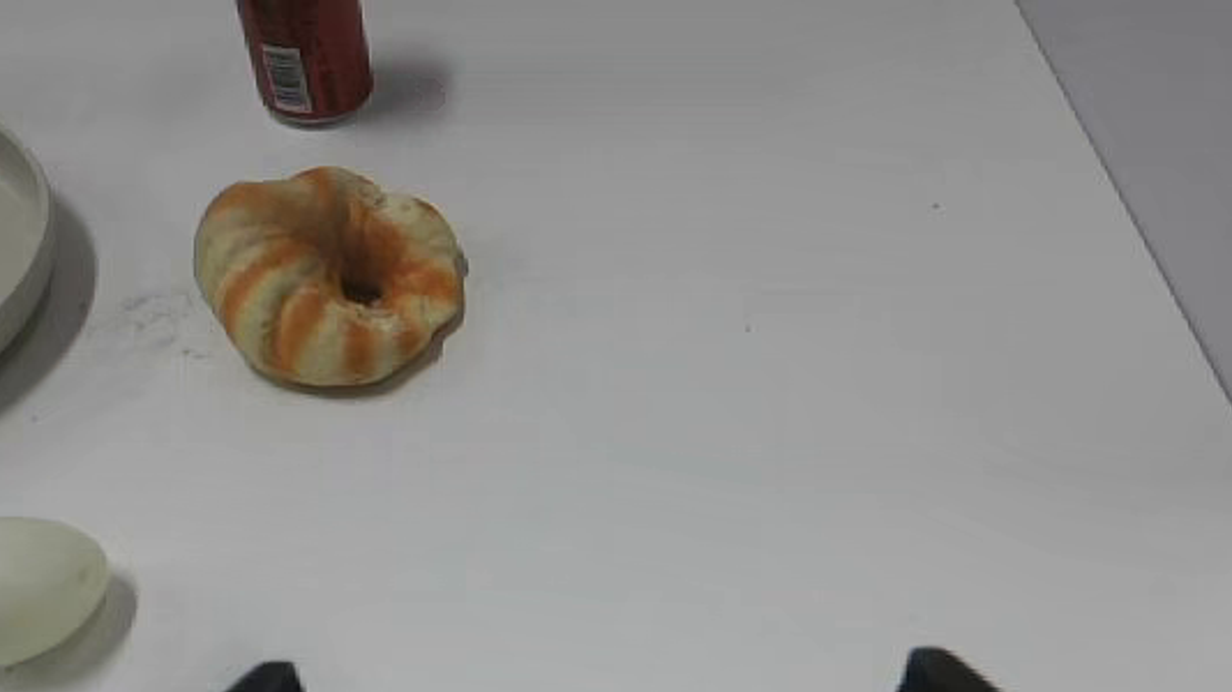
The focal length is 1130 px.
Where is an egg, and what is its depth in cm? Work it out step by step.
Position in the image: (8, 591)
Edge pixels: (6, 517), (6, 665)
Apparent size = 665 - 517 = 148 px
Physical size ≈ 4.4 cm
Depth = focal length · physical size / apparent size = 1130 · 4.4 / 148 = 33.6 cm
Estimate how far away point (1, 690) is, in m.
0.365
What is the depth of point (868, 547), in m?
0.385
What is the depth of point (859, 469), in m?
0.405
